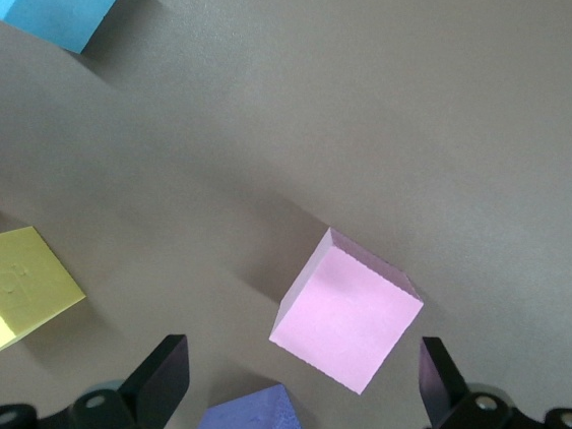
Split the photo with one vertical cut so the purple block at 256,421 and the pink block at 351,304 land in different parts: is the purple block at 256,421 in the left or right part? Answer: left
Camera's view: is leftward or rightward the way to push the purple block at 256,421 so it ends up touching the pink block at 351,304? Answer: rightward
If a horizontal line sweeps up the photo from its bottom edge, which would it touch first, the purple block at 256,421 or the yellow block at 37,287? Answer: the purple block
